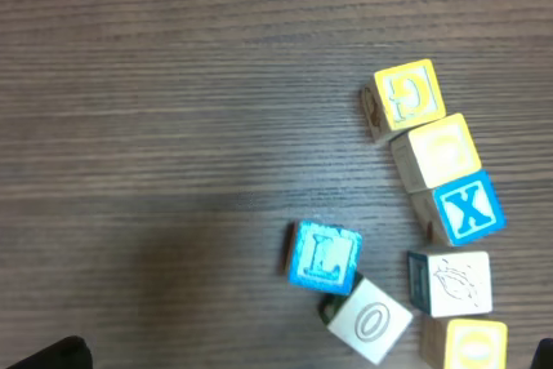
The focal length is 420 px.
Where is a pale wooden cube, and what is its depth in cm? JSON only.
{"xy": [364, 316], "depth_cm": 19.4}
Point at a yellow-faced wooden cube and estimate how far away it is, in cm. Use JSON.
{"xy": [401, 97], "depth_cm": 19.9}
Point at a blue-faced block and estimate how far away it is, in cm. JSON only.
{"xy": [324, 253], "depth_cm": 19.3}
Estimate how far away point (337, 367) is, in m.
0.223
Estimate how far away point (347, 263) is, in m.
0.194
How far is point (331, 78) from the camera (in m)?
0.227
